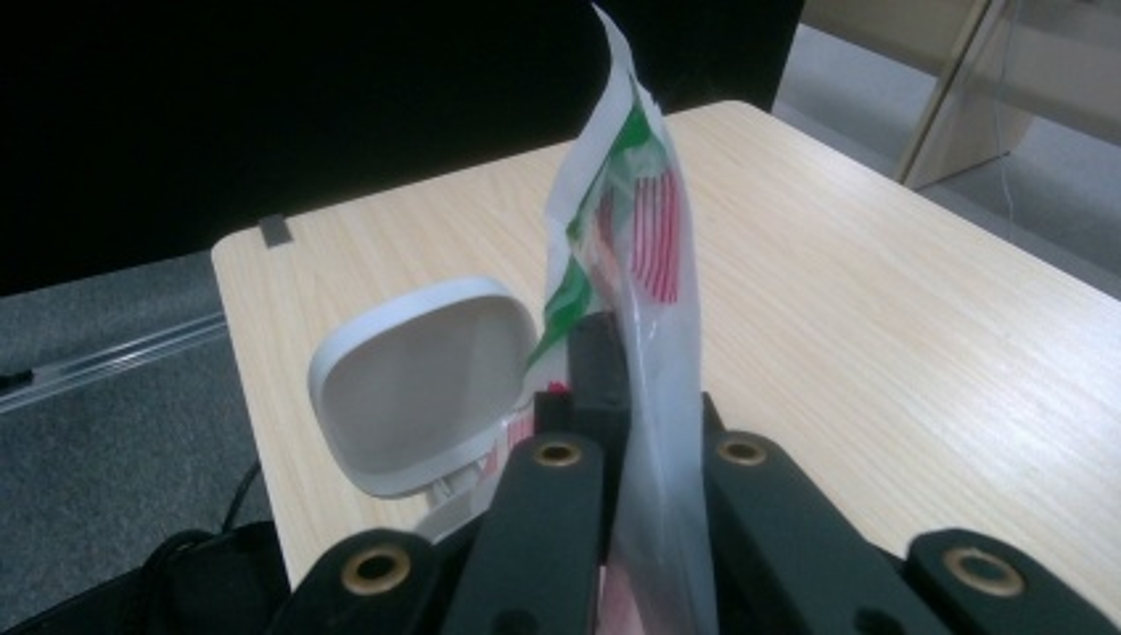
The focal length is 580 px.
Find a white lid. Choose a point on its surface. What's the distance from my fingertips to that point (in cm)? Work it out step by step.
Where the fingertips would meet: pixel (605, 351), depth ≈ 11.2 cm
White lid: pixel (424, 379), depth ≈ 18.0 cm
Forward = object depth - fingertip depth = 18.0 - 11.2 = 6.8 cm
Right of the fingertips ≈ -5.1 cm
Down from the fingertips ≈ 1.3 cm
Straight-line distance = √(forward² + right² + down²) = √(6.8² + (-5.1)² + 1.3²) = 8.6 cm
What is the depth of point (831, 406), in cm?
36.5
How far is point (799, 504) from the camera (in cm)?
6.3
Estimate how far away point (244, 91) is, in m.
0.942
